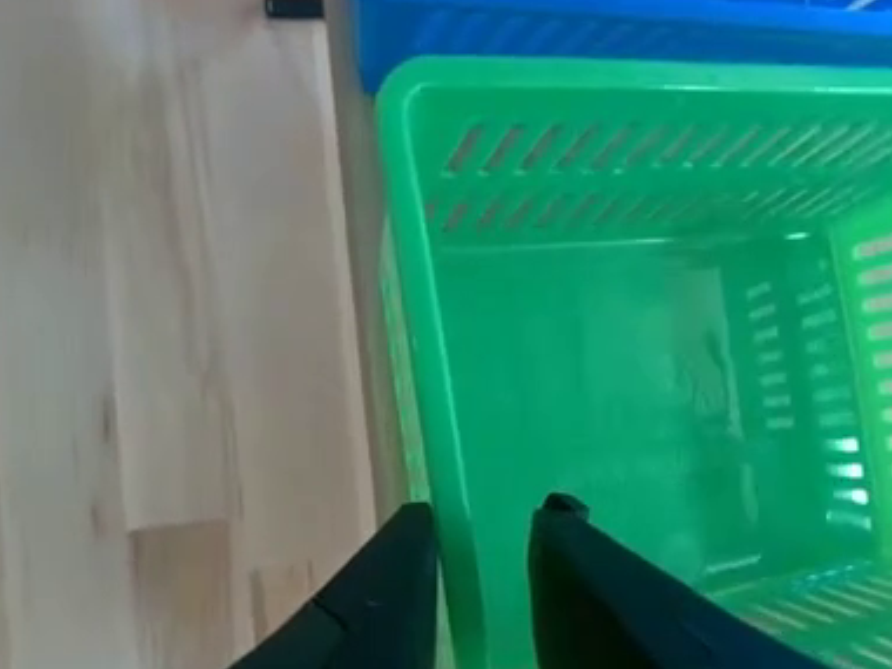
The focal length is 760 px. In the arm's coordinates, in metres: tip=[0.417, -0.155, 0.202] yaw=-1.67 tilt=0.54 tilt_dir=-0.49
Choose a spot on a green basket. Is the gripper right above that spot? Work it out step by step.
Green basket: pixel (710, 381)
Spot straight below the gripper: (322, 519)
Gap right in the picture: about 0.077 m
Gap up in the picture: about 0.035 m
Picture right, in the arm's axes = (cos(yaw), sin(yaw)) = (cos(-1.67), sin(-1.67)) = (-0.099, -0.995)
Picture up, in the arm's axes = (-sin(yaw), cos(yaw)) = (0.995, -0.099)
Move = gap right * picture right + gap up * picture up = 0.077 * (-0.099, -0.995) + 0.035 * (0.995, -0.099) = (0.027, -0.080) m
Target = tip + move = (0.417, -0.155) + (0.027, -0.080) = (0.444, -0.235) m
Length of the move = sqrt(0.027^2 + (-0.080)^2) = 0.084 m
Lined up (within 0.02 m)? 0.084 >= 0.02, so no
